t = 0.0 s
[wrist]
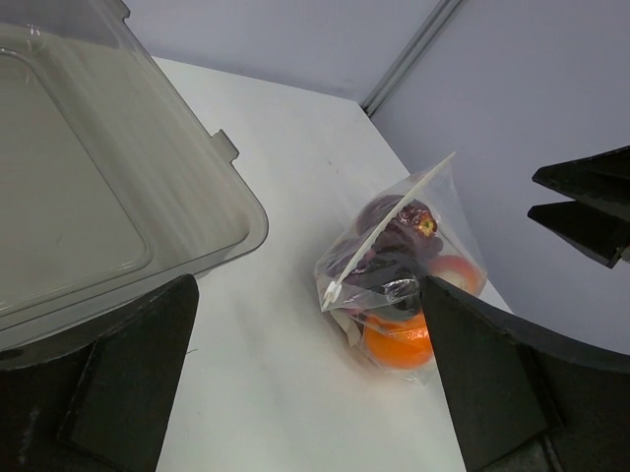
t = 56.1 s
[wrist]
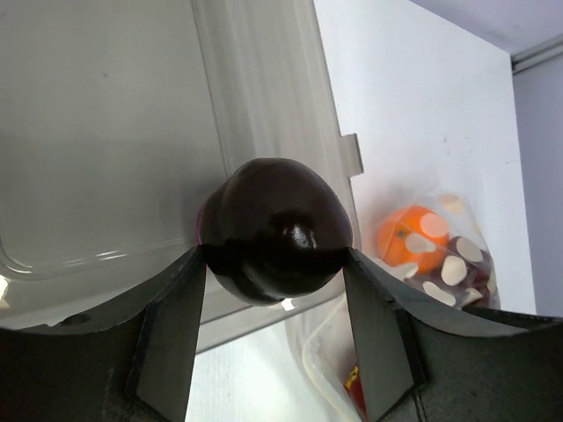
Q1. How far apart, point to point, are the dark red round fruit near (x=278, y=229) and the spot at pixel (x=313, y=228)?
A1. 0.5 in

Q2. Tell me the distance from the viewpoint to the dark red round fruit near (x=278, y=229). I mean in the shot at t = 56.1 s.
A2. 5.0 in

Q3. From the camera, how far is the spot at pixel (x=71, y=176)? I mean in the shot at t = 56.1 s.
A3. 10.2 in

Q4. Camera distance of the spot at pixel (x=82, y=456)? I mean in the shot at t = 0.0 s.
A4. 3.0 in

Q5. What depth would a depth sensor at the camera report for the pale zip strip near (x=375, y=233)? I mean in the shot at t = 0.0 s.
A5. 13.6 in

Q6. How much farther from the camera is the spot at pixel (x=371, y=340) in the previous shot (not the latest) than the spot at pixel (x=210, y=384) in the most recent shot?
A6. 3.8 in

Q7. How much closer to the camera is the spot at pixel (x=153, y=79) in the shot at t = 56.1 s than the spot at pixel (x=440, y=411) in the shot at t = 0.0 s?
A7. 5.5 in

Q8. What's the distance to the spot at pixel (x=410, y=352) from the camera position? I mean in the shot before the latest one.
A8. 14.7 in

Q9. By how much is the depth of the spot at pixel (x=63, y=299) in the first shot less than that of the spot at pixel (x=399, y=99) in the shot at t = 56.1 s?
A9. 6.6 in

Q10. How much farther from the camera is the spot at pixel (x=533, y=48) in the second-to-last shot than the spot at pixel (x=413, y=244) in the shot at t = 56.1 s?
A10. 13.5 in

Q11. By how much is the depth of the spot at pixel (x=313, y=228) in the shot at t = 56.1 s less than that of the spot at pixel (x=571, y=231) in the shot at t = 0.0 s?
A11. 9.0 in

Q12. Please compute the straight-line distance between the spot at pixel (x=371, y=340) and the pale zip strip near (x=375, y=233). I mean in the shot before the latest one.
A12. 4.6 in

